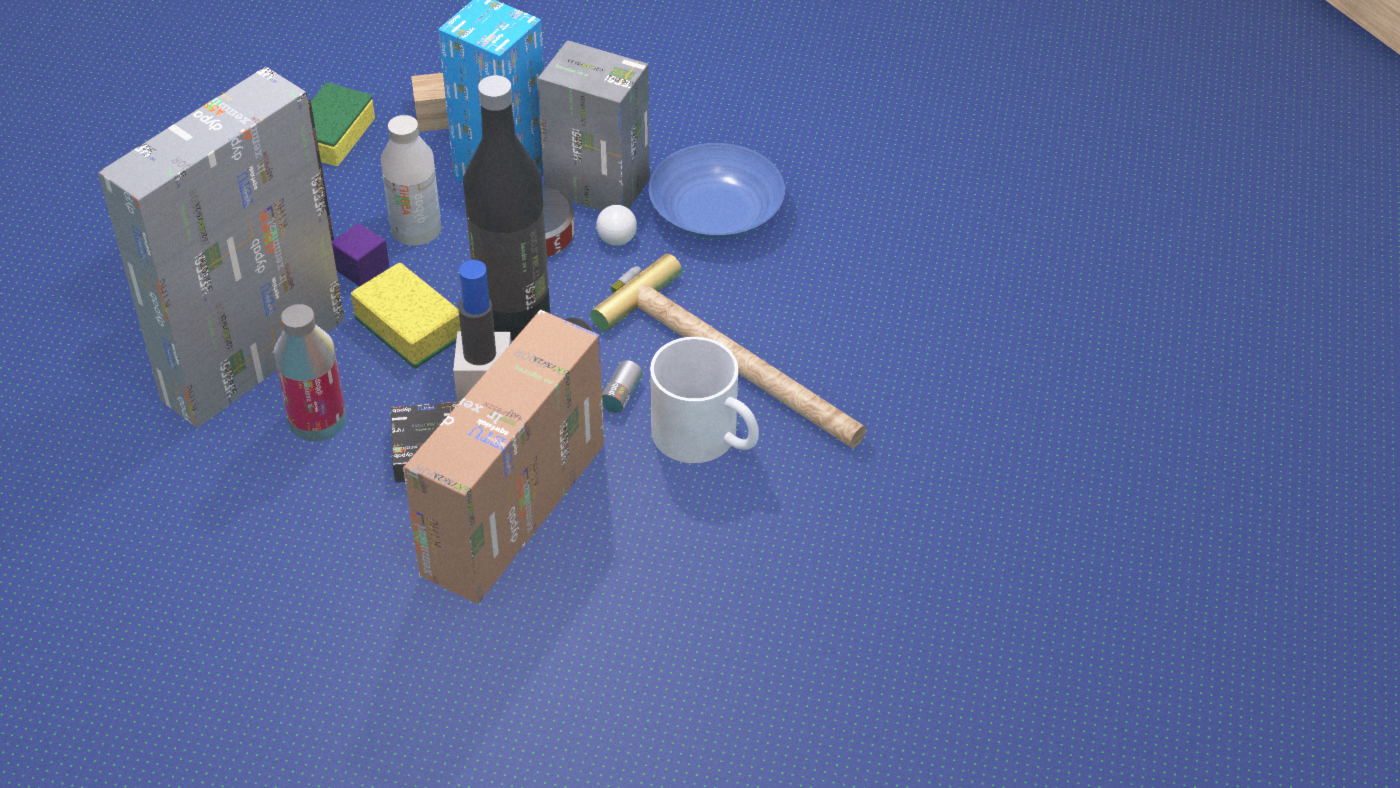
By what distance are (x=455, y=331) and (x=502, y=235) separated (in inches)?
5.57

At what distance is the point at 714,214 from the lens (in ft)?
7.344

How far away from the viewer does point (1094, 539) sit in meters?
1.950

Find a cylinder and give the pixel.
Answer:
(474, 287)

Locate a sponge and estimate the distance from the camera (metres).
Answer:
(340, 120), 2.289 metres

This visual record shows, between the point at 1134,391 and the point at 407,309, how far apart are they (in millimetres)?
734

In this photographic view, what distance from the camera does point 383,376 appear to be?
2081 millimetres

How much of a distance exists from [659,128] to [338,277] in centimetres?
41.1

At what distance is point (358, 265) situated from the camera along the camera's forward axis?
2.141 m

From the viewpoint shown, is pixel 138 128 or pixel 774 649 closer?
pixel 774 649

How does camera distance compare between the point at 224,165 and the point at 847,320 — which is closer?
the point at 224,165

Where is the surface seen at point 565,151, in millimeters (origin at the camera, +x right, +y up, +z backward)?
(-143, 257, -2203)

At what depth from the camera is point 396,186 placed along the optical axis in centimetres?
214.8

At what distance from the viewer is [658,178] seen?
2.240 m

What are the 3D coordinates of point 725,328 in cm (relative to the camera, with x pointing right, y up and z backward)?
(2.6, 6.7, -213.0)

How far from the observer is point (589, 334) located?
190.6 centimetres

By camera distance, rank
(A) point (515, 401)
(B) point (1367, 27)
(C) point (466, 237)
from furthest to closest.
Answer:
(B) point (1367, 27)
(C) point (466, 237)
(A) point (515, 401)

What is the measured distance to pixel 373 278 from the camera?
2.120 m

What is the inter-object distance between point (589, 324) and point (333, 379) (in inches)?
11.26
